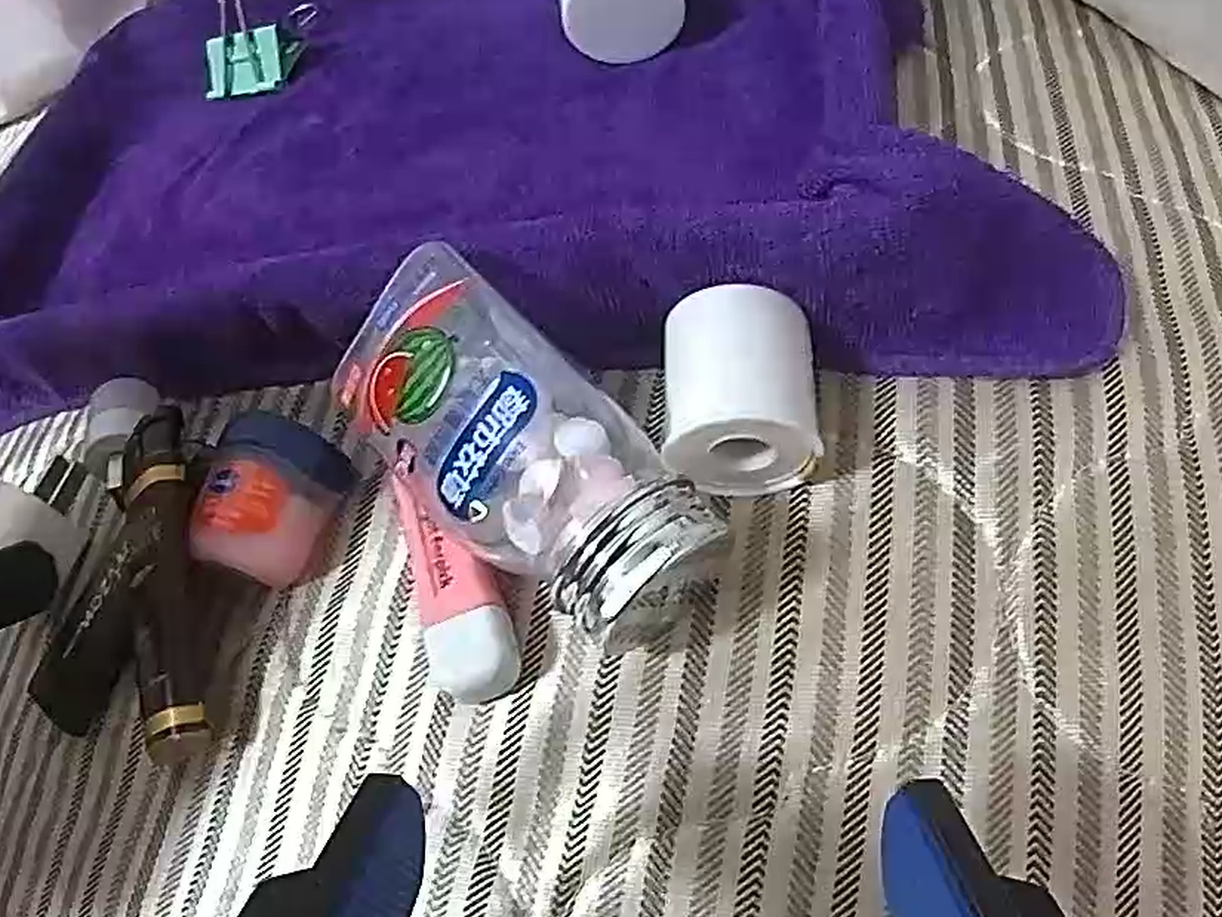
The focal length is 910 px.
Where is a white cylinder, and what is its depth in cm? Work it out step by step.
Location: (738, 344)
Opposite edges: (742, 285), (742, 495)
Span in pixels = 495 − 285 = 210 px
True span ≈ 4.0 cm
Depth = focal length × true span / span in pixels = 910 × 4.0 / 210 = 17.3 cm
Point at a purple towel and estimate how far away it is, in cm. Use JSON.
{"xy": [194, 245], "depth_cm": 25.9}
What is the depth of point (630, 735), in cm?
16.2
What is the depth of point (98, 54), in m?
0.31
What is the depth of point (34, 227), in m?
0.28
